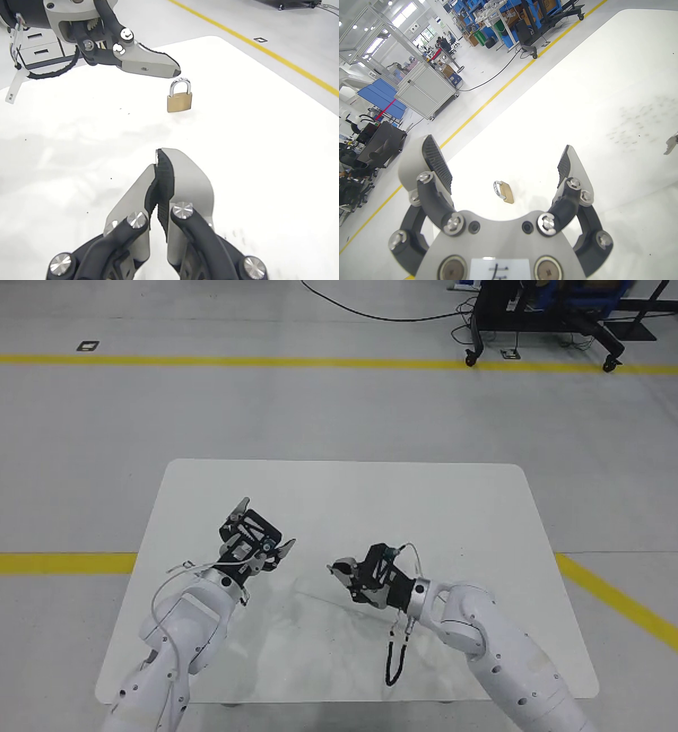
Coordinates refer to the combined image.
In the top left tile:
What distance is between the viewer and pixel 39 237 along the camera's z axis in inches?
8.53

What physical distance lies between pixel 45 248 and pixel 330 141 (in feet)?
1.46

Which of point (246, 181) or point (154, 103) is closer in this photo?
point (246, 181)

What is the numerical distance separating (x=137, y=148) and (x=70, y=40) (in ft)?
0.60

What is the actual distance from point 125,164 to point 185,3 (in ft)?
12.11

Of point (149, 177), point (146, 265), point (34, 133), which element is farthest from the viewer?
point (34, 133)

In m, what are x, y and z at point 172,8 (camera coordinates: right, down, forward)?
(0.031, -1.910, 3.065)

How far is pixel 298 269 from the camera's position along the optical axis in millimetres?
205

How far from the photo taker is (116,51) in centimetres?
16.2

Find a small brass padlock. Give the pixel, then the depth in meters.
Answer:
[179, 97], 0.365 meters

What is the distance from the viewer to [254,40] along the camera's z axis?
230.4 centimetres

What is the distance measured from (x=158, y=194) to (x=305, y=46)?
9.038 feet

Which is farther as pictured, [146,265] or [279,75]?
[279,75]

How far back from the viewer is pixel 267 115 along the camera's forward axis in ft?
1.25

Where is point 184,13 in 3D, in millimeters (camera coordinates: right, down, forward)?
(195, -1733, 2910)

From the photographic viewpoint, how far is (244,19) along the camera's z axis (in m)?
2.78

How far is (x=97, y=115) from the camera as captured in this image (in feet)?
1.24

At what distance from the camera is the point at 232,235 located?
0.746ft
